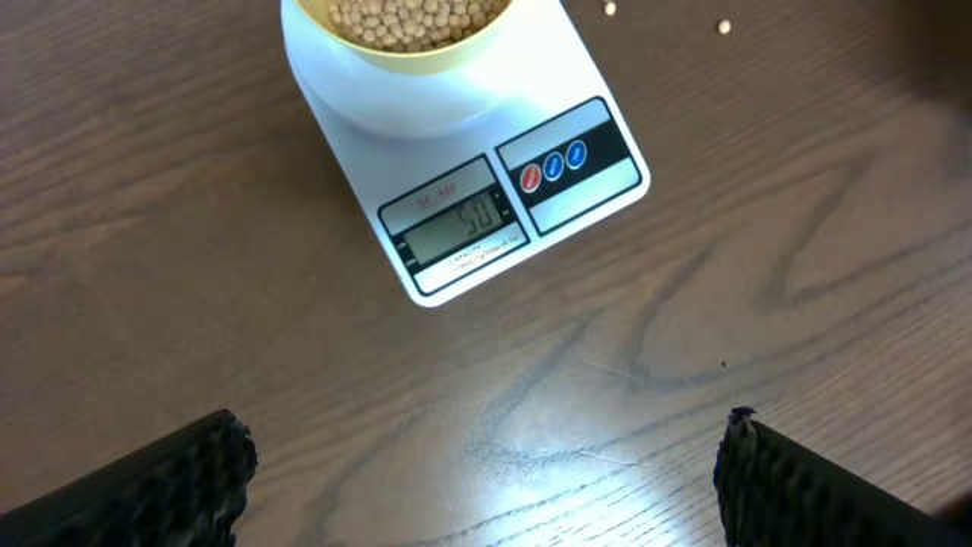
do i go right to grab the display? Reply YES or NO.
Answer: NO.
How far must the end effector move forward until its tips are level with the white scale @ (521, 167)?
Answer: Around 20.0 cm.
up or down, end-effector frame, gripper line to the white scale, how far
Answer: 0.5 cm up.
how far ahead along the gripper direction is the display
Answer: Around 18.7 cm.
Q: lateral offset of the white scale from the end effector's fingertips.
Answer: 1.7 cm right.
